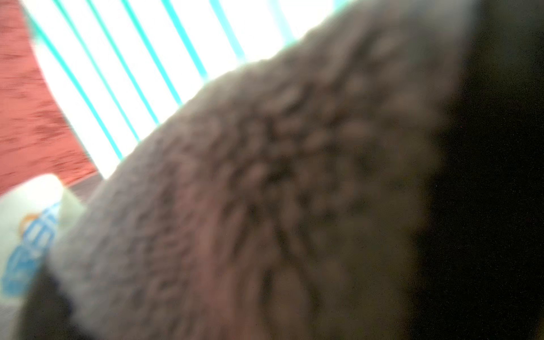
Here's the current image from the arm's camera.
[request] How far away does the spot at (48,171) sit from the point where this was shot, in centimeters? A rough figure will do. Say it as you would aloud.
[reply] Forty-one centimetres
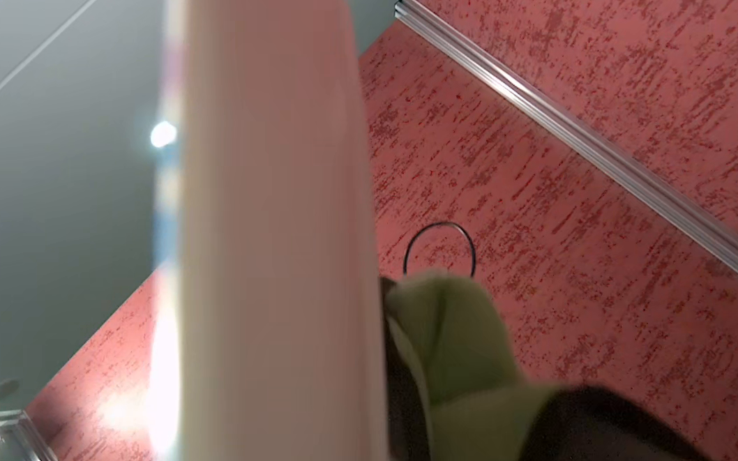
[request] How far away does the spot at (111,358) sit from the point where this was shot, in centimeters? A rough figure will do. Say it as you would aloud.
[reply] Eighty-two centimetres
